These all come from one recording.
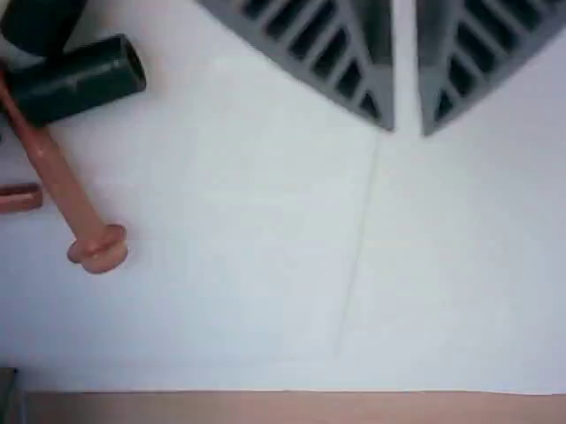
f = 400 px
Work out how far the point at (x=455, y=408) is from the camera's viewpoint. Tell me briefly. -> 8.3 inches from the camera.
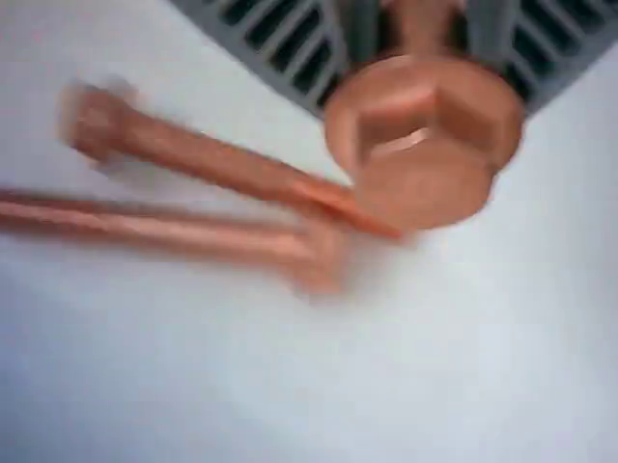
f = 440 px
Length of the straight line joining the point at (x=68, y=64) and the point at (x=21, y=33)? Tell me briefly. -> Somewhere around 0.9 inches.
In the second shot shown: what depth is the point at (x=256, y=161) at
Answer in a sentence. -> The depth is 7.7 inches.
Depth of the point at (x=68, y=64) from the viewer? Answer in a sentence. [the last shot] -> It's about 7.4 inches away.
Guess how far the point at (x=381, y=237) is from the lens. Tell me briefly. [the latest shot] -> Roughly 8.4 inches.
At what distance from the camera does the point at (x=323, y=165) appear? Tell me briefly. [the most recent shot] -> 7.8 inches.
